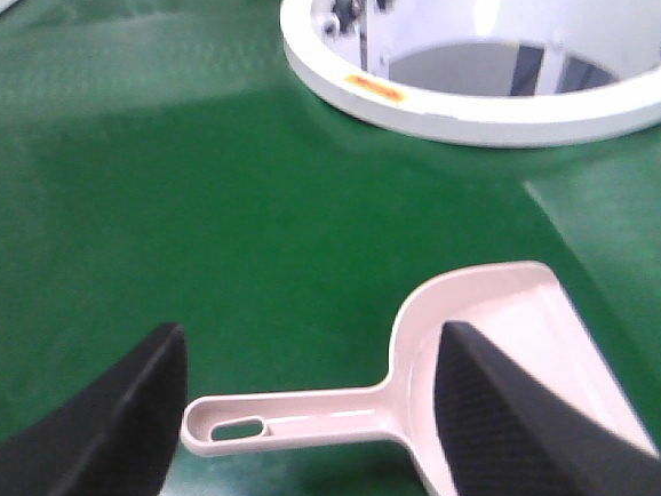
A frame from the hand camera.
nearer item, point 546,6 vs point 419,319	point 419,319
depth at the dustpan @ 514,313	45 centimetres
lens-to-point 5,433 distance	41 centimetres
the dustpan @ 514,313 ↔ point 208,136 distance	39 centimetres
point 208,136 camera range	64 centimetres
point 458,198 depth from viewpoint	55 centimetres
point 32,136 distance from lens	66 centimetres
